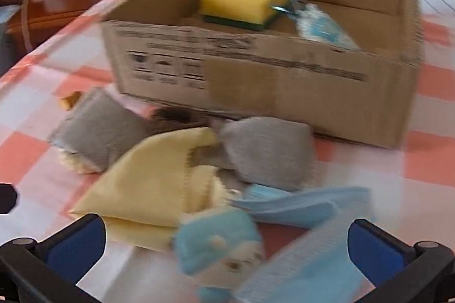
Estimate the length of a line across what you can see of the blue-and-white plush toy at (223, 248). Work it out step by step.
Physical size: about 4.3 cm
Opposite edges: (185, 273), (257, 228)
Size in the image = sqrt((257 - 185)^2 + (273 - 228)^2) = 85 px
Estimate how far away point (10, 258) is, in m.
0.079
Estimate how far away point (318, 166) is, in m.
0.264
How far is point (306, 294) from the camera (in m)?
0.170
